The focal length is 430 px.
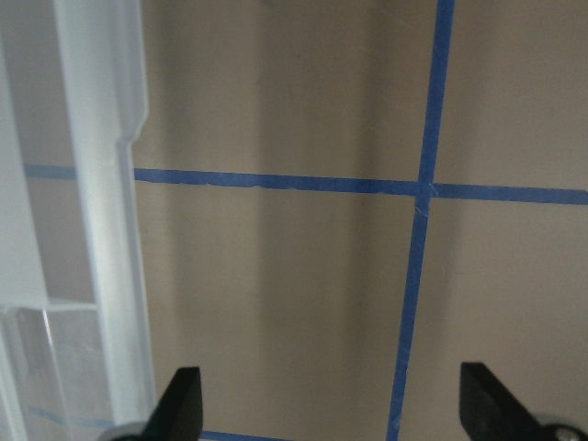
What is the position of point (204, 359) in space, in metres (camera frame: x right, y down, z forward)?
(-0.077, 0.117, 0.360)

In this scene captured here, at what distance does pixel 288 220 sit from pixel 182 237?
0.270ft

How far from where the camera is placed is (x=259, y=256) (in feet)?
1.055

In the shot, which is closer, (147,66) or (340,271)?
(147,66)

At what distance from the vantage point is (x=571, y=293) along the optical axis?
30.4cm

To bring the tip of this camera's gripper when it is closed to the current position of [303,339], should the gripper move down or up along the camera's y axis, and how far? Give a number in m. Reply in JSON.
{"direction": "down", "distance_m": 0.038}

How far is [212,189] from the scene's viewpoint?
308 mm

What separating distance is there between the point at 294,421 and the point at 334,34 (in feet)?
1.017

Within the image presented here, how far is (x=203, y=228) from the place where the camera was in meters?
0.319

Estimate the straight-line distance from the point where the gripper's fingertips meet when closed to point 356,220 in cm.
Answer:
15.8

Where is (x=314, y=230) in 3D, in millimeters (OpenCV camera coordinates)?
(14, 7, 310)

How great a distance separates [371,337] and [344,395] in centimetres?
6.1

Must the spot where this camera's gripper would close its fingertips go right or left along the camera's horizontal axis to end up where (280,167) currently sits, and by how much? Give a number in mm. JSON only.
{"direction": "left", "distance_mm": 22}

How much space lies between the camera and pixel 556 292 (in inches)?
12.02

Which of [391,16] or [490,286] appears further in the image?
[490,286]

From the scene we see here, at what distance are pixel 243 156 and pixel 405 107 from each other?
11.3 centimetres

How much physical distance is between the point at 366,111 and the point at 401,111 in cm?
2.2

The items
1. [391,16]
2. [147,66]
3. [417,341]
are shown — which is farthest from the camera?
[417,341]

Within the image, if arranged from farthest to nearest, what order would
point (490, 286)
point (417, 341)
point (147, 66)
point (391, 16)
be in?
point (417, 341) > point (490, 286) > point (147, 66) > point (391, 16)

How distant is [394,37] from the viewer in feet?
0.858

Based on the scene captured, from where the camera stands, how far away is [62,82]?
293mm

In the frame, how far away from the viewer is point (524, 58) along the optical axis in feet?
0.846

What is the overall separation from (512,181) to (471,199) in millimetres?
28

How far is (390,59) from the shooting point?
10.48 inches

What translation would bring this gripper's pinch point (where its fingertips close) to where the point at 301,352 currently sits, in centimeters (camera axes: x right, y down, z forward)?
(-0.7, 4.9, 18.6)

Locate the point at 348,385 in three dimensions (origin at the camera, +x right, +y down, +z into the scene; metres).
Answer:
(0.043, 0.136, 0.352)
